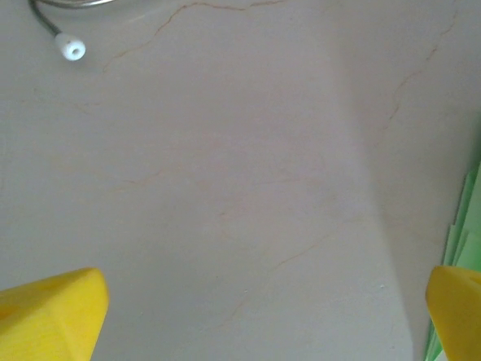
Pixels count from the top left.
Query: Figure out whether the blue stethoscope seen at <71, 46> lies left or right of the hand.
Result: left
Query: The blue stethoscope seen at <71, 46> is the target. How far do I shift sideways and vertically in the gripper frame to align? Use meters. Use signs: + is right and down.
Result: -0.095, -0.057
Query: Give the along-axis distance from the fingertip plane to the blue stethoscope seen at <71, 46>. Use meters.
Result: 0.095
